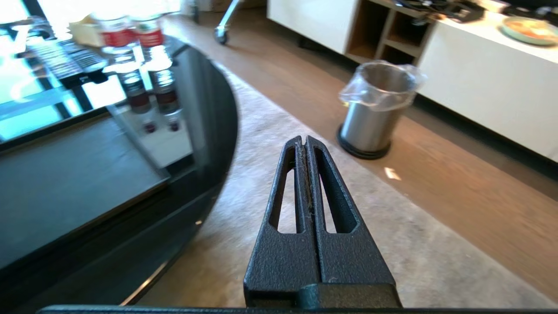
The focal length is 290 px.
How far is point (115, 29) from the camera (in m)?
0.559
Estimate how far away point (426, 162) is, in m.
1.145
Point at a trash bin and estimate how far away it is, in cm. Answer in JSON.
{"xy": [378, 93], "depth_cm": 91.4}
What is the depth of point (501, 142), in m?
1.246
